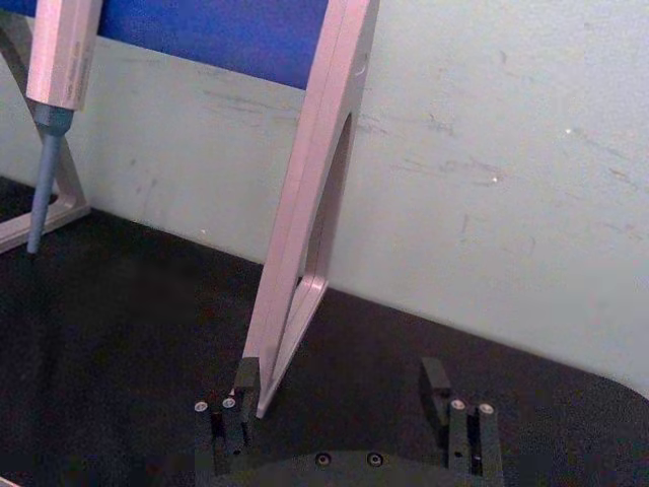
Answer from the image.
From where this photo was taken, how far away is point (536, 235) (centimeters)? Approximately 35.0 cm.
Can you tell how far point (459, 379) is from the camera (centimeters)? Approximately 33.9 cm.
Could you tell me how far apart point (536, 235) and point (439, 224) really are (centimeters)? Approximately 8.4 cm.
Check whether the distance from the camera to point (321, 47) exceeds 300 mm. No.
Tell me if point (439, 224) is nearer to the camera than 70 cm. Yes.
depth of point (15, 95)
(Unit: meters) Approximately 0.435 m.
